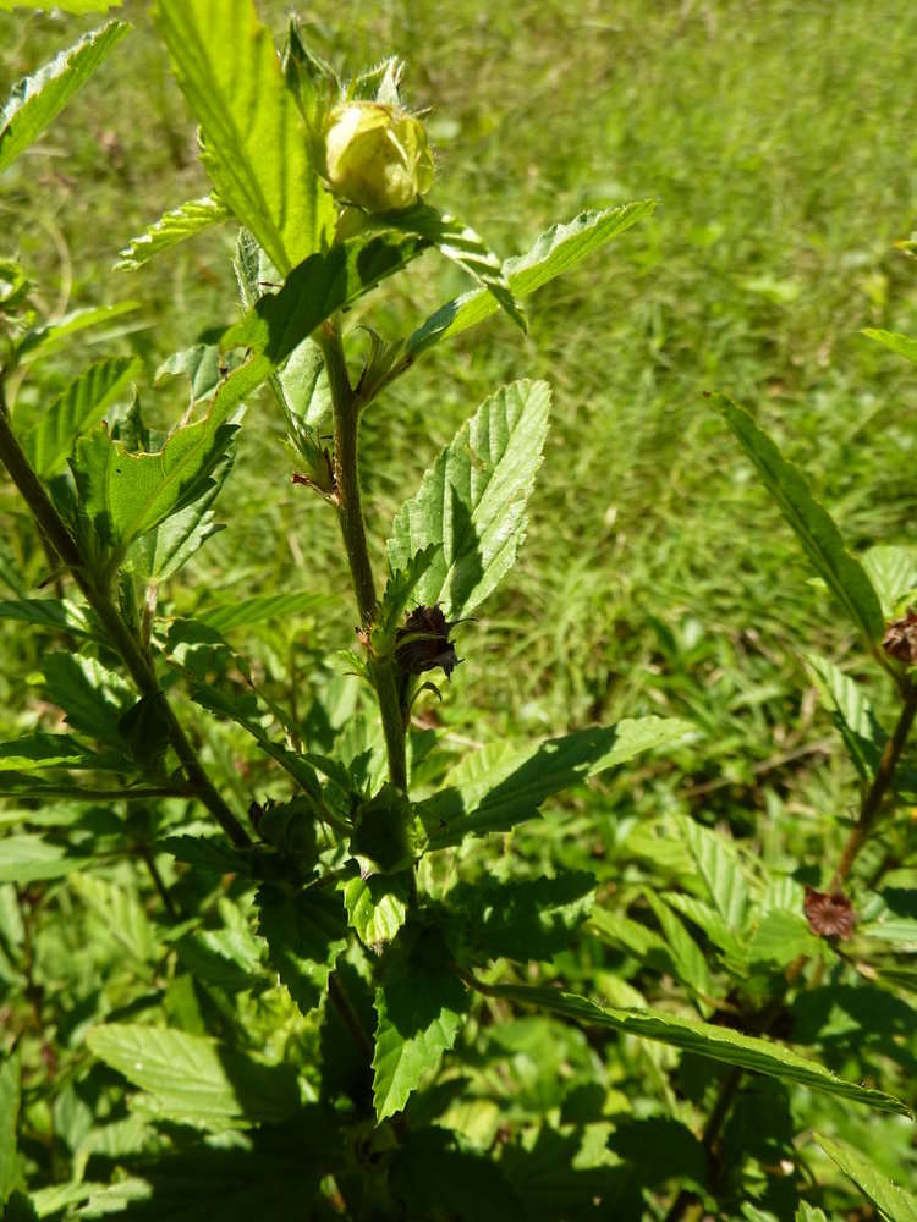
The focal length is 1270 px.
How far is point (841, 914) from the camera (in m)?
0.213
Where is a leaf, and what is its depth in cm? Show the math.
Pixel: (532, 776)
Edges: (422, 820), (686, 722)
Apparent size = sqrt((686 - 422)^2 + (820 - 722)^2) = 282 px
Real size: about 4.0 cm
Distance = focal length * real size / apparent size = 1270 * 4.0 / 282 = 18.0 cm
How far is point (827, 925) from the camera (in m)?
0.212
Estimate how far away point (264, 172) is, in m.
0.125
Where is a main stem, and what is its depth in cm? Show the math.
Pixel: (358, 539)
Edges: (325, 323), (399, 788)
Apparent size = sqrt((399 - 325)^2 + (788 - 323)^2) = 471 px
Real size: about 5.7 cm
Distance = focal length * real size / apparent size = 1270 * 5.7 / 471 = 15.4 cm
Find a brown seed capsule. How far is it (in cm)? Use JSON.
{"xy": [426, 642], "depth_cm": 15.4}
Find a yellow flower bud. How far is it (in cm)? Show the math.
Pixel: (377, 157)
Edges: (335, 108), (416, 202)
Apparent size = sqrt((416 - 335)^2 + (202 - 108)^2) = 124 px
Real size: about 1.3 cm
Distance = focal length * real size / apparent size = 1270 * 1.3 / 124 = 13.3 cm
